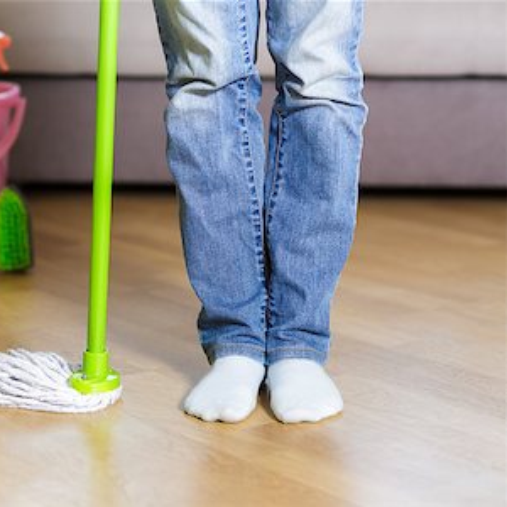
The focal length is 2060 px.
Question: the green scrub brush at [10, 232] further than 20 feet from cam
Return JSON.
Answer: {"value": false}

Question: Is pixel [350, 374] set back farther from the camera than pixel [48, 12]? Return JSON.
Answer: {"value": false}

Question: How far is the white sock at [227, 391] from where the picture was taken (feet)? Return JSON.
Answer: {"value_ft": 9.0}

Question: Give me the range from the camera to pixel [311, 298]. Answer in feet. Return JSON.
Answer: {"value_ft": 9.0}

